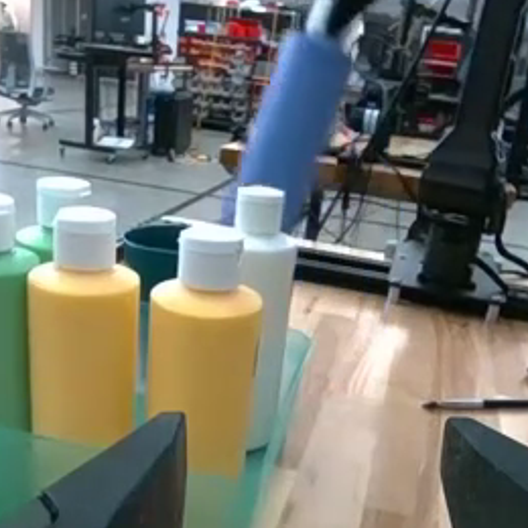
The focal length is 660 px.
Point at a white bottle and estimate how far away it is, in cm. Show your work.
Pixel: (269, 256)
Opposite edges: (263, 187), (274, 420)
Span in pixels = √((274 - 263)² + (420 - 187)²) = 233 px
Actual span ≈ 14.2 cm
Distance from the camera = focal length × actual span / span in pixels = 660 × 14.2 / 233 = 40.2 cm
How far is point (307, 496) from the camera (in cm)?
40.6
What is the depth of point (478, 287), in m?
0.777
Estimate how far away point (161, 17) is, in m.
4.059
